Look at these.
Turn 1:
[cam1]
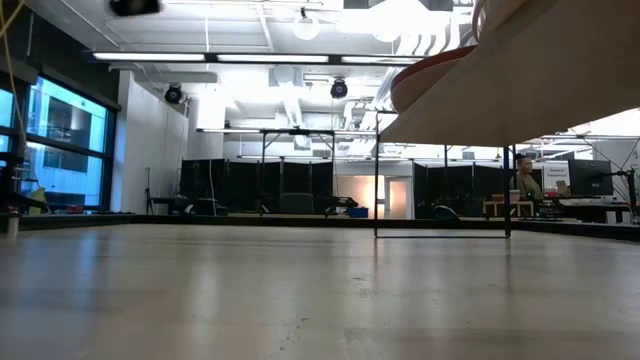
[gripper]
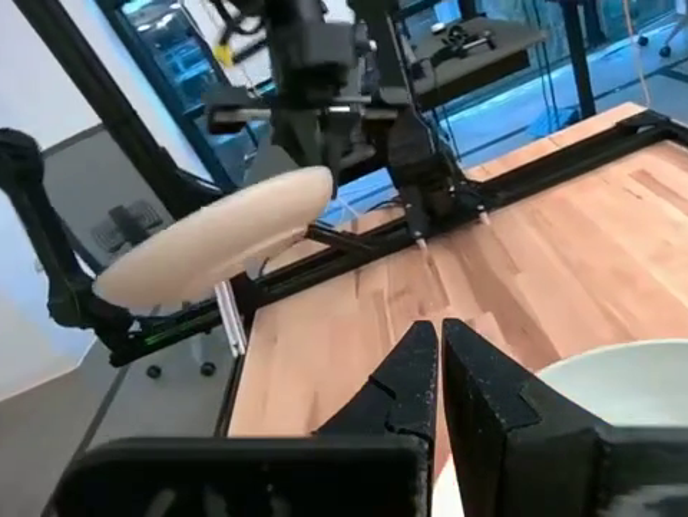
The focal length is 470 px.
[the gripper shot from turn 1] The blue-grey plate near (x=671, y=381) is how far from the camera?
0.20 m

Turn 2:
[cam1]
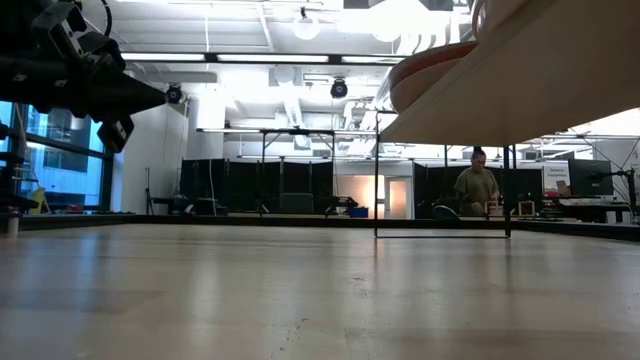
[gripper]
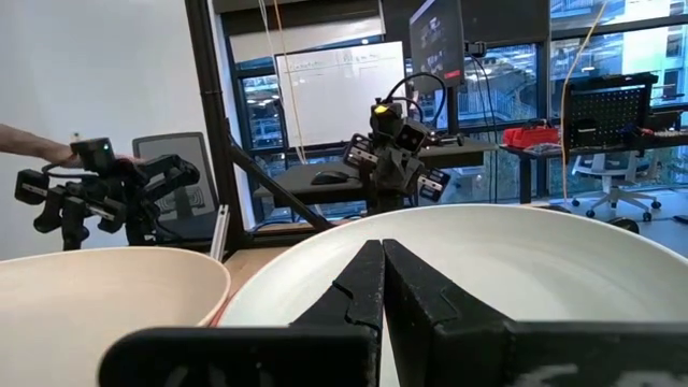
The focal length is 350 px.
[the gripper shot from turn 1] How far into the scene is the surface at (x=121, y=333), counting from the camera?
0.86 m

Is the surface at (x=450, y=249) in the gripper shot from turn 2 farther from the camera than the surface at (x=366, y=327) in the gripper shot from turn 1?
Nope

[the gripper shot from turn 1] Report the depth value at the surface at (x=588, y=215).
0.62 m

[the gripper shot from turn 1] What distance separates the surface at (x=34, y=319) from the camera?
2.99 m

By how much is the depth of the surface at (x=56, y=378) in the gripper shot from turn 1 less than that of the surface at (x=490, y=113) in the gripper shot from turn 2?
0.50 m

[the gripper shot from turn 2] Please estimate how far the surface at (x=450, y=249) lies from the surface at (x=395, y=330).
0.13 m

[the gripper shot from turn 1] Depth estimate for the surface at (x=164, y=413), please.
2.23 m

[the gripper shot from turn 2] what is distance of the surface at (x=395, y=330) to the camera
0.09 m

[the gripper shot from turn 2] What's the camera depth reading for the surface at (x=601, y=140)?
2.16 m

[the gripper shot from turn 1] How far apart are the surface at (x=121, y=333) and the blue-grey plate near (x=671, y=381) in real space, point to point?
0.86 m

